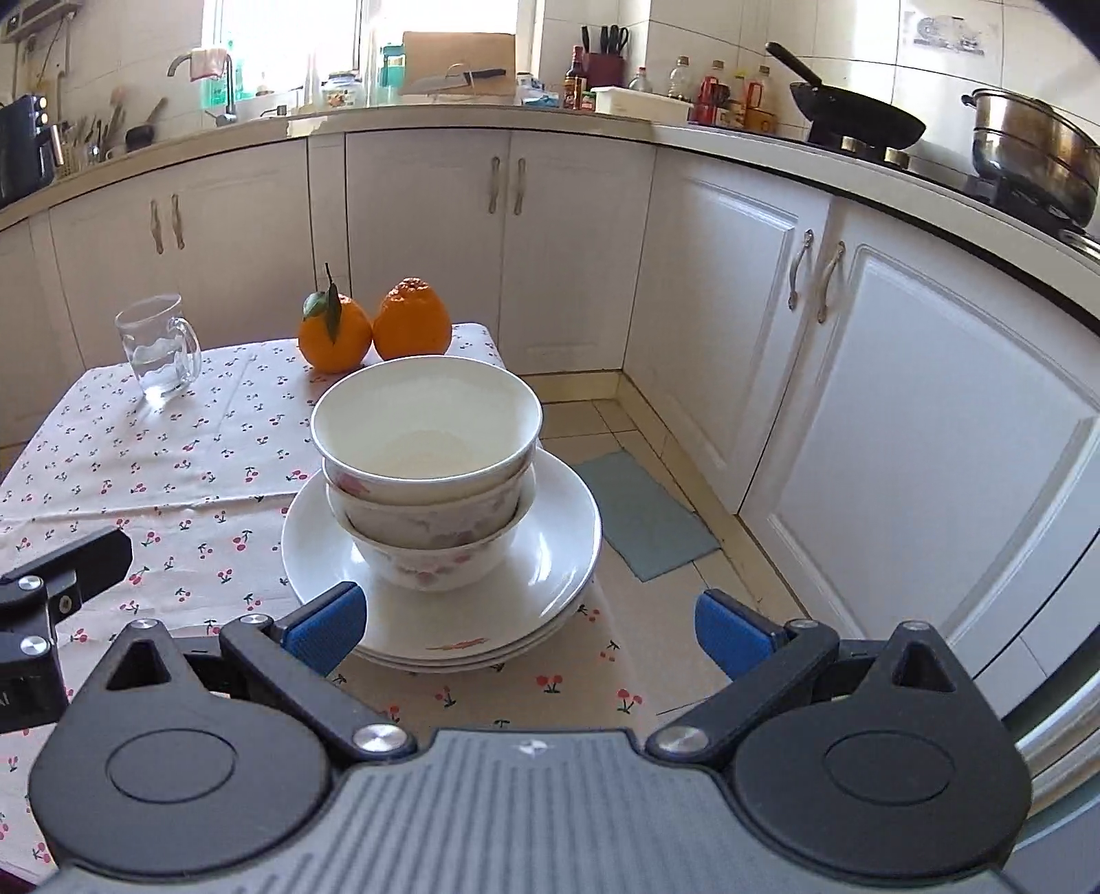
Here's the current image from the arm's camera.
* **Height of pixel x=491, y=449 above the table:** 8.6cm
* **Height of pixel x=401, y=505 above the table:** 10.0cm
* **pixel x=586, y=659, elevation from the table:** 0.0cm
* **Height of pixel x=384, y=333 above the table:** 4.1cm
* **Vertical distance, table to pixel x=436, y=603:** 2.6cm
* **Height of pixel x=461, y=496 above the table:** 10.3cm
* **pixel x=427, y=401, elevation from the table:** 9.7cm
